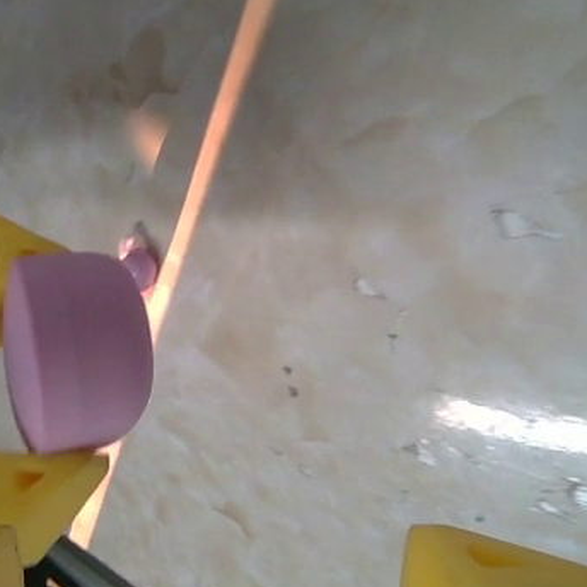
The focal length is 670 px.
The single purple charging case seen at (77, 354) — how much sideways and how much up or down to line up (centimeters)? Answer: 2.5 cm to the left, then 0.9 cm up
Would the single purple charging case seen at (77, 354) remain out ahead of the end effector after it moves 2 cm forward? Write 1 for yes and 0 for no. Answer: 1
